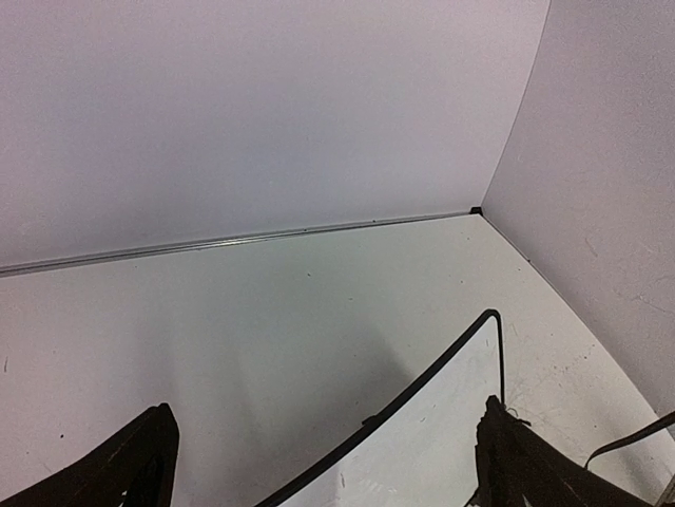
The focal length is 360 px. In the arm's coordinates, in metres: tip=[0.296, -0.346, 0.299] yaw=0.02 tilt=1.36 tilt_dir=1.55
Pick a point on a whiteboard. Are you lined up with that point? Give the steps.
Whiteboard: pixel (411, 454)
Where the gripper would land if lowered vertically: (291, 500)
Error right in the picture ≈ 0.086 m
Error up in the picture ≈ 0.042 m
Picture right, in the arm's axes = (cos(yaw), sin(yaw)) = (cos(0.02), sin(0.02)) = (1.000, 0.020)
Picture up, in the arm's axes = (-sin(yaw), cos(yaw)) = (-0.020, 1.000)
Move = error right × picture right + error up × picture up = 0.086 × (1.000, 0.020) + 0.042 × (-0.020, 1.000) = (0.085, 0.044) m
Goal = tip + move = (0.296, -0.346) + (0.085, 0.044) = (0.381, -0.302) m
Length of the move = √(0.085² + 0.044²) = 0.096 m
Lined up (within 0.02 m)? 0.096 ≥ 0.02, so no
